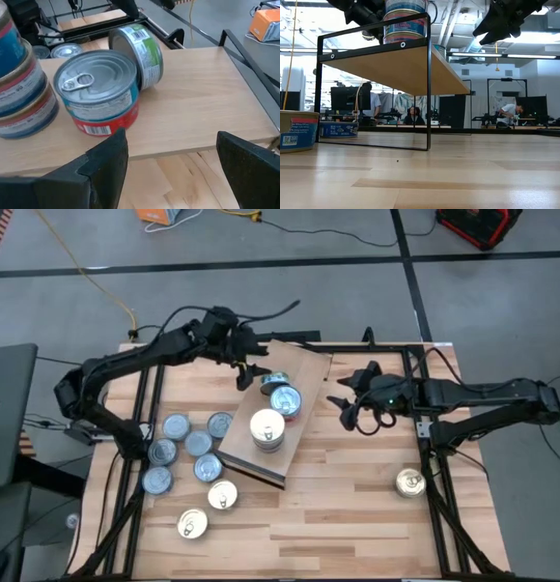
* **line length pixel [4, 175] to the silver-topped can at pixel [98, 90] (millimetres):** 131
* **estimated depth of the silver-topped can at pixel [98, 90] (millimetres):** 189
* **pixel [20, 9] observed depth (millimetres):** 491
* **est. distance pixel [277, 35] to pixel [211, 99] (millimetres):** 2461
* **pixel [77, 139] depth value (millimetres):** 223
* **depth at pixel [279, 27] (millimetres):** 1966
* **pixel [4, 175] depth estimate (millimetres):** 203
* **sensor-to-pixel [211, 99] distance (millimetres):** 259
